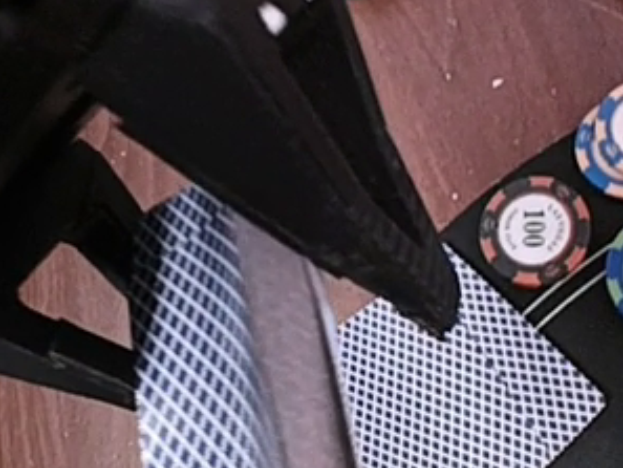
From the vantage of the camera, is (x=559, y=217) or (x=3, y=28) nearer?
(x=3, y=28)

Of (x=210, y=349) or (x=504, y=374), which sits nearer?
(x=210, y=349)

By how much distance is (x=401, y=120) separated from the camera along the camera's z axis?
291 mm

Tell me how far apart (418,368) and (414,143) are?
9.2cm

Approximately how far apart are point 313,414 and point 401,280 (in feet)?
0.113

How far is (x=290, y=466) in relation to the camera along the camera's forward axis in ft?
0.262

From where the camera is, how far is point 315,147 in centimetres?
9.7

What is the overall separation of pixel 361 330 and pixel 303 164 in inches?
6.80

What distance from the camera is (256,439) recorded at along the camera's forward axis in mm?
82

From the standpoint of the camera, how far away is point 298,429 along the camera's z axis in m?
0.083

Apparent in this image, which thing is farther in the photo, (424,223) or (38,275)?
(38,275)

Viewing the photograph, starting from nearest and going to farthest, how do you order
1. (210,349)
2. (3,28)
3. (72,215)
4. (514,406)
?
(3,28) < (210,349) < (72,215) < (514,406)

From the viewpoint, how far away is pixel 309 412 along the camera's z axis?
8.6 centimetres

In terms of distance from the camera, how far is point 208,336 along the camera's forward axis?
0.111 metres

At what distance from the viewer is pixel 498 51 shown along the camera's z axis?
0.284m

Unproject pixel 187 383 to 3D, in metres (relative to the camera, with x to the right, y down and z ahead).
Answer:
(-0.020, 0.025, 0.116)

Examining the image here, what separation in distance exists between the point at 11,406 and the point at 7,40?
288 mm

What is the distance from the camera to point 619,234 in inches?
9.21

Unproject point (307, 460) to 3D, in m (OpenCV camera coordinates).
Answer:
(0.000, 0.027, 0.081)

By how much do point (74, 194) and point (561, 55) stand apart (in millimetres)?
204

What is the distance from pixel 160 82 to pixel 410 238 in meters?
0.059

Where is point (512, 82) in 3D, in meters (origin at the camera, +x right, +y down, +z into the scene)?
(0.081, -0.060, 0.276)

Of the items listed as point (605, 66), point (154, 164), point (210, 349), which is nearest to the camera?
point (210, 349)
